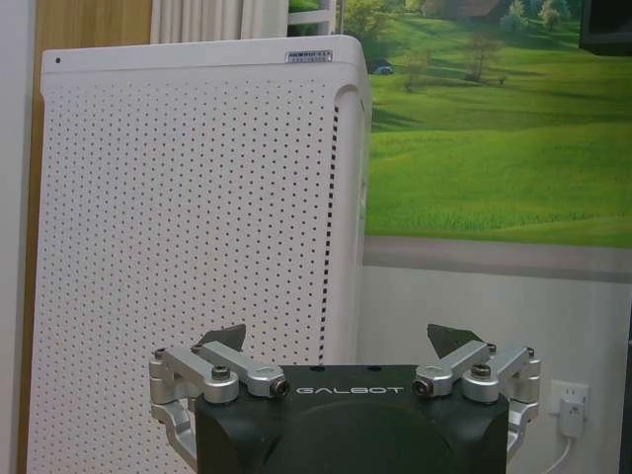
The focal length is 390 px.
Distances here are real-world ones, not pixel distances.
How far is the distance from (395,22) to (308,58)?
2.017 ft

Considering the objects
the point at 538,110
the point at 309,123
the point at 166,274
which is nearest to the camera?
the point at 309,123

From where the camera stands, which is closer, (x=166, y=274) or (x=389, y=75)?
(x=166, y=274)

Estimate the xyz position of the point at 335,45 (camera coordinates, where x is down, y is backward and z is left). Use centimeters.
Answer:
(-28.2, -55.0, -2.7)

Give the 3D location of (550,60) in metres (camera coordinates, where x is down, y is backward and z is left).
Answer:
(-0.451, -0.944, -0.575)

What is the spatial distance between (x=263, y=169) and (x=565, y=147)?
0.789 metres

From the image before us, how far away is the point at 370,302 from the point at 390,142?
17.11 inches

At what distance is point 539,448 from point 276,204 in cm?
93.1

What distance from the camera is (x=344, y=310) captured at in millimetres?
582

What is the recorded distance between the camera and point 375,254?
105.5 cm

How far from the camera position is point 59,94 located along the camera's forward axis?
648 mm

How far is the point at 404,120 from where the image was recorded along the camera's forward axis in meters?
1.029

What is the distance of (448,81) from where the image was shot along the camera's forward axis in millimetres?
1001

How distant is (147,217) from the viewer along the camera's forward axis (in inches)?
24.21

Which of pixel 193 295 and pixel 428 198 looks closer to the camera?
pixel 193 295

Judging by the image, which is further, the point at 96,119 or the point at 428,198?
the point at 428,198

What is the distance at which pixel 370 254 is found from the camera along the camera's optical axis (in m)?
1.053

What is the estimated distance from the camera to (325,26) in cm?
107.2

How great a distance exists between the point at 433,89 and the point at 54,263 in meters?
0.936

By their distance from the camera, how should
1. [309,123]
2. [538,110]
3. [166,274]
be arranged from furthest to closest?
1. [538,110]
2. [166,274]
3. [309,123]

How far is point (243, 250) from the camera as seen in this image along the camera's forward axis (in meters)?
0.580

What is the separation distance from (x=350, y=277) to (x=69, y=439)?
54.7 centimetres

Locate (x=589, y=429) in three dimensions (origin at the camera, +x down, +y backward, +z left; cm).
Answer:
(45.1, -94.2, -66.6)
